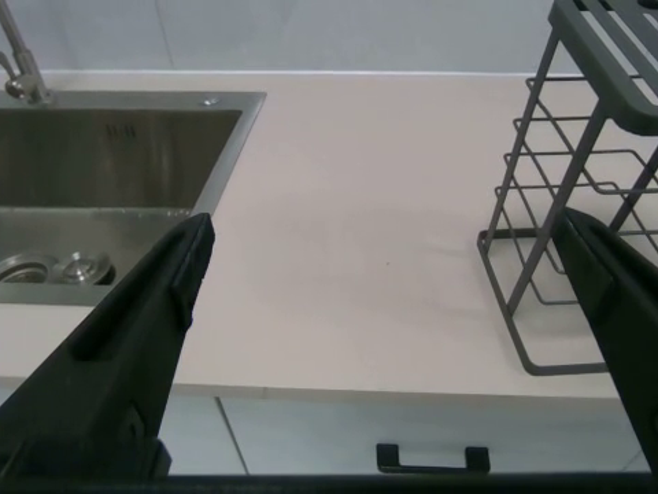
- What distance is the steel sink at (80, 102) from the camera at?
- approx. 645 mm
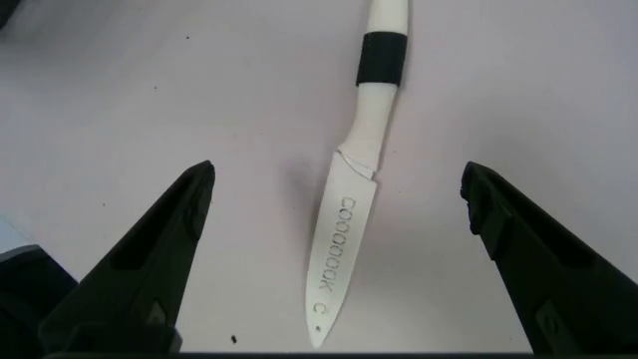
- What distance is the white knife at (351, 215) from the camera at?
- approx. 180 mm
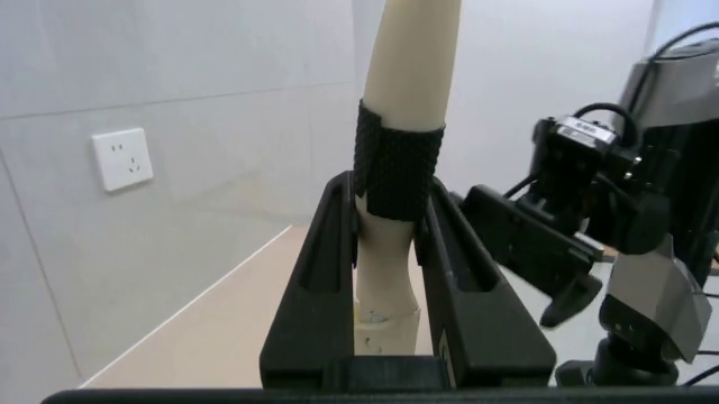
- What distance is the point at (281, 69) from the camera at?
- approx. 814 mm
